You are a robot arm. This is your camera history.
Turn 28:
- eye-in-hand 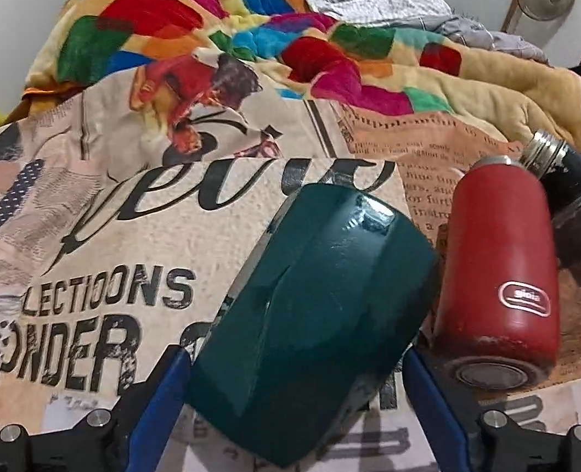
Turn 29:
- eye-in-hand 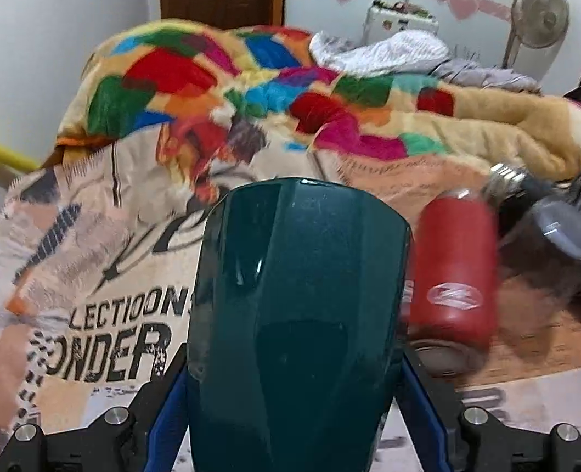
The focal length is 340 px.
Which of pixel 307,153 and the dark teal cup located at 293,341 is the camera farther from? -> Pixel 307,153 sits farther back.
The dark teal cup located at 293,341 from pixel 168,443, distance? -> I get 45 millimetres.
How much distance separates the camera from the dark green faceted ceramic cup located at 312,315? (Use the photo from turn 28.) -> Its depth is about 94 millimetres.
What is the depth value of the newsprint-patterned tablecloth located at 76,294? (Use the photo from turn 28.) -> Its depth is about 173 millimetres.
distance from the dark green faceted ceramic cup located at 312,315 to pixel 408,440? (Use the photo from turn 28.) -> Looks like 87 millimetres.
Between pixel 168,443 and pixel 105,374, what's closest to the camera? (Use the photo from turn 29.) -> Should be pixel 168,443.
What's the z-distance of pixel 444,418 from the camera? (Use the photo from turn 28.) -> It's roughly 70 millimetres from the lens.
